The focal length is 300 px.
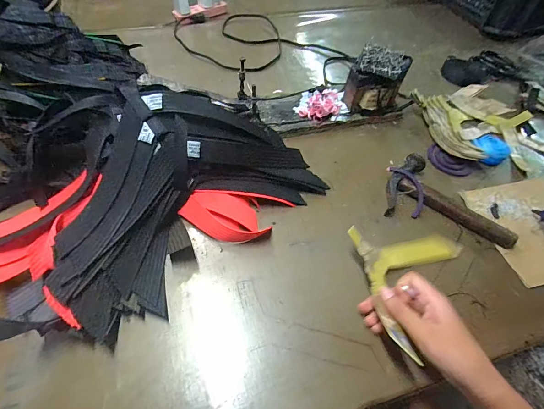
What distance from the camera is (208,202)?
1.381 ft

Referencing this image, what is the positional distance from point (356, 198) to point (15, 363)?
46.6cm

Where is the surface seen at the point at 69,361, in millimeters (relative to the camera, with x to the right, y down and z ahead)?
(-218, 169, 319)

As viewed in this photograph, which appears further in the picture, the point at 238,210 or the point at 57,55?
the point at 57,55

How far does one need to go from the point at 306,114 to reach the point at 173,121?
25.1 cm

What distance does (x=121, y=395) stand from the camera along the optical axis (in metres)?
0.302

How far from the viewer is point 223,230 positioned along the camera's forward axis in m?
0.413

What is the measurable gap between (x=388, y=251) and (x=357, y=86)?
0.295 metres

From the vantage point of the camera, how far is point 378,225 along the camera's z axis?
1.428 feet

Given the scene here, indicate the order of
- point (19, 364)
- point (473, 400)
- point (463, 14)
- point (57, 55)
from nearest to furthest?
point (473, 400) → point (19, 364) → point (57, 55) → point (463, 14)

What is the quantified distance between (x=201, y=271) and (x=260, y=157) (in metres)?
0.179

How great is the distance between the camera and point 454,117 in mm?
575

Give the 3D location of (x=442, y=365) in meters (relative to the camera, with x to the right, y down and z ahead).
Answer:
(0.162, 0.154, 0.283)

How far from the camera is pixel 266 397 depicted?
30.8cm

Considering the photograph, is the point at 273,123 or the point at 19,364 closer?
the point at 19,364

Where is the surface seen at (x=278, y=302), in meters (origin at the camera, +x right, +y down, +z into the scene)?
(0.008, 0.121, 0.364)

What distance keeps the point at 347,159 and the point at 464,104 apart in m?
0.319

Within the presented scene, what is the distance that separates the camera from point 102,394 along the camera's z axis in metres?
0.302

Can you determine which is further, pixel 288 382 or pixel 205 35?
pixel 205 35

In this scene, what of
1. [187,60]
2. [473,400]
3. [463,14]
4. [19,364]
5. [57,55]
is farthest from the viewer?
[463,14]

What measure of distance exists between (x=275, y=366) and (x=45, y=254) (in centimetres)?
29.2

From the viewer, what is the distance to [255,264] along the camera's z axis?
0.392 meters

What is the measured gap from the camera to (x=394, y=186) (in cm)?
46.0
